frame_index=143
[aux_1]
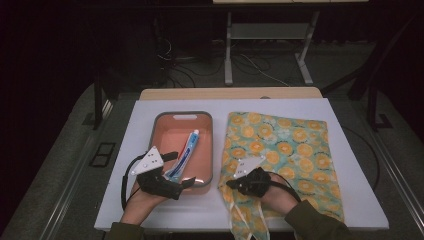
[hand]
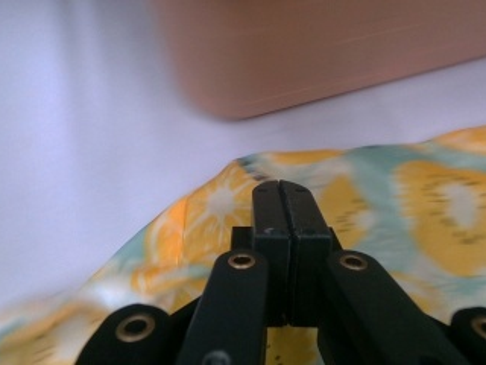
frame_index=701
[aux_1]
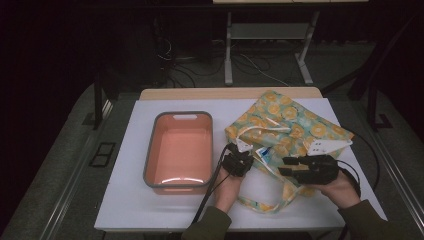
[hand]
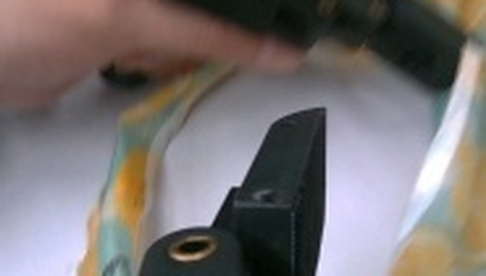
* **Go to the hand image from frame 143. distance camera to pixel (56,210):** 13.5 centimetres
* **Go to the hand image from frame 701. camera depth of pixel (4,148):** 27.2 centimetres
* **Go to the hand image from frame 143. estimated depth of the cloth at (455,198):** 10.6 centimetres
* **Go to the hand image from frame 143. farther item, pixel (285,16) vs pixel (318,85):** pixel (318,85)
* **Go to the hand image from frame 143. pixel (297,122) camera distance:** 15.6 centimetres
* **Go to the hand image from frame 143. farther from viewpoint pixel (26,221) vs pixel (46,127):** pixel (46,127)
